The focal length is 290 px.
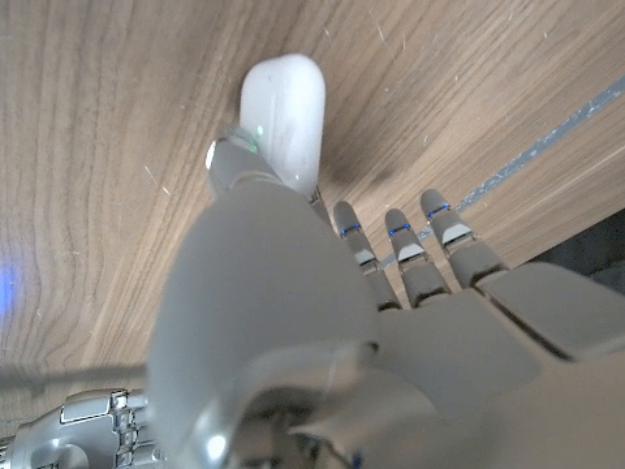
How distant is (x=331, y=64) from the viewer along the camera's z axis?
0.153 metres

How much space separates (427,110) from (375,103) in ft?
0.125

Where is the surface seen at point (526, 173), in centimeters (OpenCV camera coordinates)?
(20.1, -5.2, 25.9)

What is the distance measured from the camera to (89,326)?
1.044 feet

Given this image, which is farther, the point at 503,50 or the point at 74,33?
the point at 503,50

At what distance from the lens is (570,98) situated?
0.199 meters

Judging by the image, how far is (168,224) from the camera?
22.2cm

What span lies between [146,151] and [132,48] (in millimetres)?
53

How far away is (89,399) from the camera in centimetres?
37.0

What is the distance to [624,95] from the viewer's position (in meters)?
0.206

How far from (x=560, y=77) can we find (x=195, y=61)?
225 millimetres

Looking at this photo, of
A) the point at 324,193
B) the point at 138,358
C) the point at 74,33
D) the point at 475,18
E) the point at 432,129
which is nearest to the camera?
the point at 74,33

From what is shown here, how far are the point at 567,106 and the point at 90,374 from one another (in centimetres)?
61.0

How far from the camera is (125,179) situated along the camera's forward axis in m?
0.186

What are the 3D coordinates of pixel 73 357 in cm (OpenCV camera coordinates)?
(-28.8, 13.8, 37.0)

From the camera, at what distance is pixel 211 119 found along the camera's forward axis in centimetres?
16.5

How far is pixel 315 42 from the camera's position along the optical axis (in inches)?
5.67

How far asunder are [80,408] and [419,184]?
452 mm

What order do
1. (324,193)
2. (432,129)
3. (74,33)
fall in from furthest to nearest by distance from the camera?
(324,193) > (432,129) > (74,33)

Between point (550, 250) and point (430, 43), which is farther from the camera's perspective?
point (550, 250)

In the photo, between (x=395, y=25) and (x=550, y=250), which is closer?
(x=395, y=25)

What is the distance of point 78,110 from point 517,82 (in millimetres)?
251

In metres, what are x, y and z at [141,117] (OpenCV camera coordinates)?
(-0.088, -0.055, 0.158)
